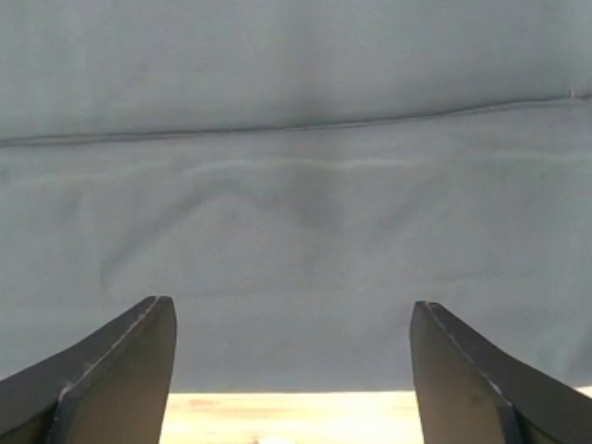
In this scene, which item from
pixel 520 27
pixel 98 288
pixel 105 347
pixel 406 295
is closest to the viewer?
pixel 105 347

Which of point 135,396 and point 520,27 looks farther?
point 520,27

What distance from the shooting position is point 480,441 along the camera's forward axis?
0.092 metres

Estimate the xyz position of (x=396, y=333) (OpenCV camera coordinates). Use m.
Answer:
(0.046, 0.051, 0.300)

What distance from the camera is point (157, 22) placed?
298 millimetres

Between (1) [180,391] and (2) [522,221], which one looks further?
(1) [180,391]

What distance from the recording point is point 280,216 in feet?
0.987

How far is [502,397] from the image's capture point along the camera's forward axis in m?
0.089

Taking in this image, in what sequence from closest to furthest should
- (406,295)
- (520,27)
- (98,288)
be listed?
(520,27) < (406,295) < (98,288)

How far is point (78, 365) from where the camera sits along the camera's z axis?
0.101 meters

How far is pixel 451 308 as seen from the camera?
0.967ft

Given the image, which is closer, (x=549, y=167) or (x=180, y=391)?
(x=549, y=167)

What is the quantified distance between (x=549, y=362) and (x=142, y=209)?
0.198 meters

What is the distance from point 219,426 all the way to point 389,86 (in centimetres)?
18.0

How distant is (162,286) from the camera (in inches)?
12.35

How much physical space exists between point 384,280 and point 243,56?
0.118 metres

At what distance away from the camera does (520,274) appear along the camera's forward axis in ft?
0.945

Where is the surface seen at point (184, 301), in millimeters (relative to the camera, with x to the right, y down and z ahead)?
(-53, 38, 313)

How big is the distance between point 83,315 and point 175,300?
0.159ft

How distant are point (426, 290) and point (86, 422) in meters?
0.222

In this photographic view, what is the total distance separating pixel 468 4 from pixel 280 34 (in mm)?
81

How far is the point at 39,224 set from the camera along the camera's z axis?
0.318m

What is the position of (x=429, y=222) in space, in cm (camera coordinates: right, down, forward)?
(5.9, 0.0, 29.1)
